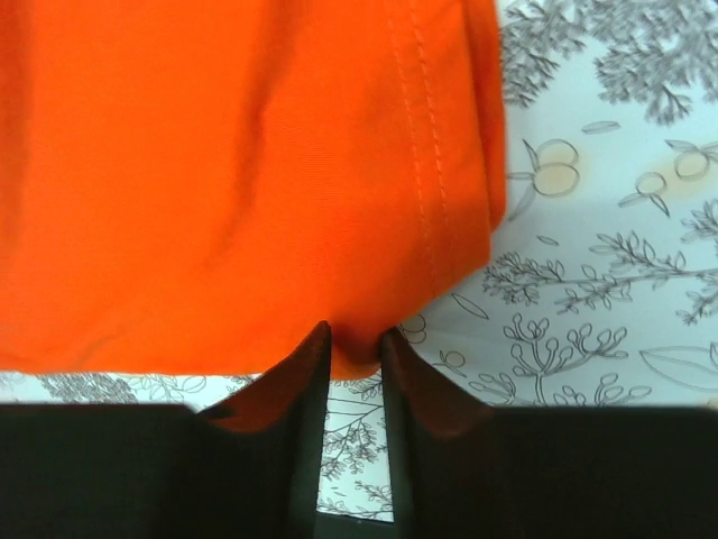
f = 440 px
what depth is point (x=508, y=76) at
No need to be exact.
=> Close to 0.11 m.
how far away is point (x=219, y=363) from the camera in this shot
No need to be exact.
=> It's about 0.19 m away.
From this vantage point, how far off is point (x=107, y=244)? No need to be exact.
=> Estimated at 0.18 m.
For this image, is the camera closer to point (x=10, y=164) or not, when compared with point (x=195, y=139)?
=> no
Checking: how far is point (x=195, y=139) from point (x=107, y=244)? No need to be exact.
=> Just about 0.07 m.
